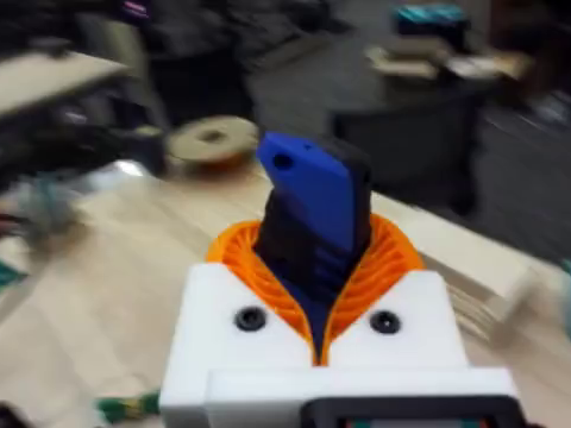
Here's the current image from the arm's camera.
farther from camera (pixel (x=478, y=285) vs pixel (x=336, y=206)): pixel (x=478, y=285)
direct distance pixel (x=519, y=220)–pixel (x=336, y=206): 220.7 centimetres
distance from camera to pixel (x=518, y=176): 236.8 centimetres
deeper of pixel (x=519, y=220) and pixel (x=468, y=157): pixel (x=519, y=220)
